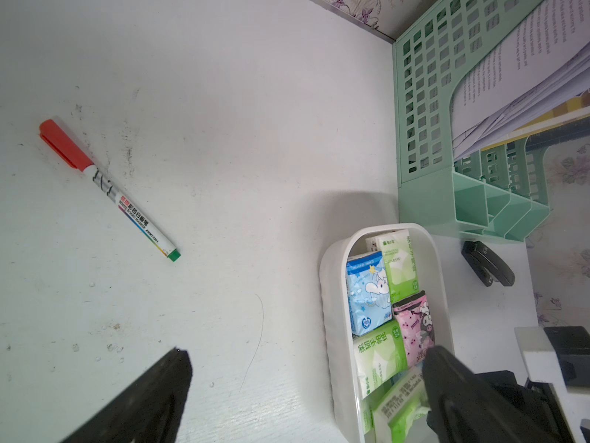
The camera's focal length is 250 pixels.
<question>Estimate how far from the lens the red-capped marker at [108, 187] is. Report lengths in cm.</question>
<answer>22.2</answer>
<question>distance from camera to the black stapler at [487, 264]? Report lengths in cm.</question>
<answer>43.5</answer>
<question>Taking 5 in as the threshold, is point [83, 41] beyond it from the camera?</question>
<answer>yes</answer>
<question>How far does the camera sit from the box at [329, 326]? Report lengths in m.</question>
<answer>0.287</answer>
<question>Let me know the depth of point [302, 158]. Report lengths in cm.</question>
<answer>32.4</answer>
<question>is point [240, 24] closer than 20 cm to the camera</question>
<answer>no</answer>
